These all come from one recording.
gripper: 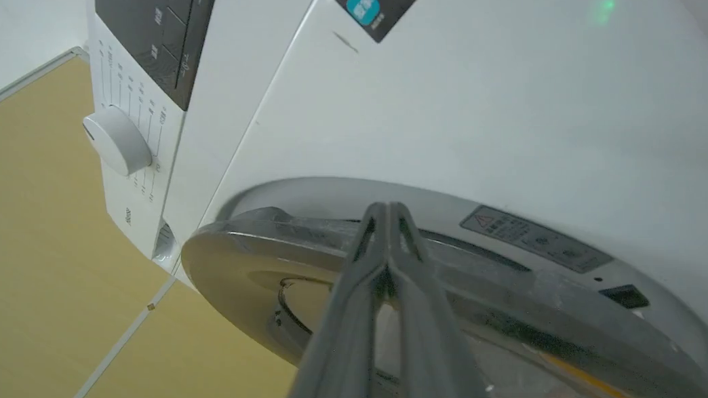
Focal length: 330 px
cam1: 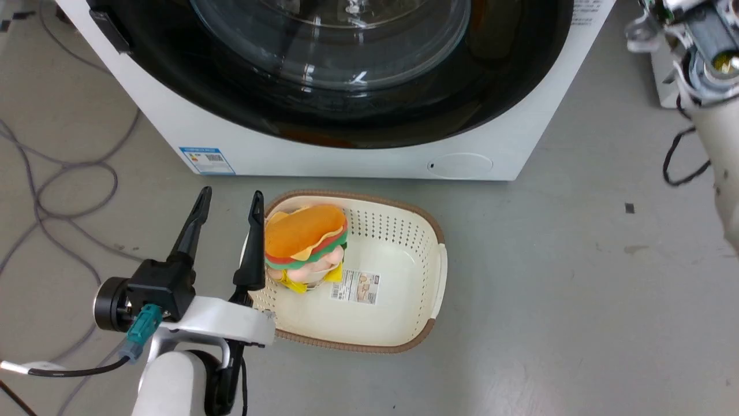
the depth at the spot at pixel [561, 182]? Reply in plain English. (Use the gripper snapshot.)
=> Looking through the camera, the spot at pixel [561, 182] is about 0.136 m away.
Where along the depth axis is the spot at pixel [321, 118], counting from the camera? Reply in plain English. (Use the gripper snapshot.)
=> In camera coordinates, the spot at pixel [321, 118] has a depth of 0.173 m.
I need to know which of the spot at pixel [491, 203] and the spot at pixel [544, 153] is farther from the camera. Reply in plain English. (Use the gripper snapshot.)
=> Out of the spot at pixel [491, 203] and the spot at pixel [544, 153], the one further from the camera is the spot at pixel [491, 203].
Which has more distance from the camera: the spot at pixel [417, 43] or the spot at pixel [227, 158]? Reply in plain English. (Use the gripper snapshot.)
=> Given the spot at pixel [227, 158] and the spot at pixel [417, 43], the farther one from the lens is the spot at pixel [227, 158].
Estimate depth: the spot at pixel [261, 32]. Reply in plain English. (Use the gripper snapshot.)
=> The spot at pixel [261, 32] has a depth from the camera of 0.156 m.
